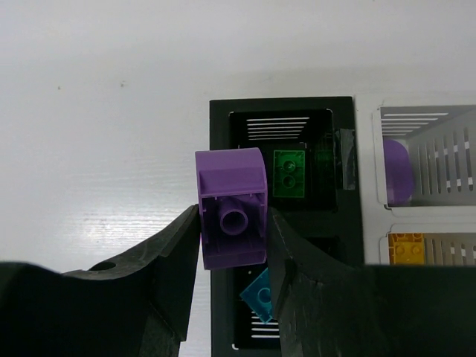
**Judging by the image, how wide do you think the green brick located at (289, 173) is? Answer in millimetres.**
Approximately 32 mm.

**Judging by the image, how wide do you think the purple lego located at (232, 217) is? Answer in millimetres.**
Approximately 32 mm.

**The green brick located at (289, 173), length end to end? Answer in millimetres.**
Approximately 49 mm.

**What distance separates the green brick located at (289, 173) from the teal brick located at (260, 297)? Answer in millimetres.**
Approximately 121 mm.

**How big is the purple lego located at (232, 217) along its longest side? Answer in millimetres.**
Approximately 60 mm.

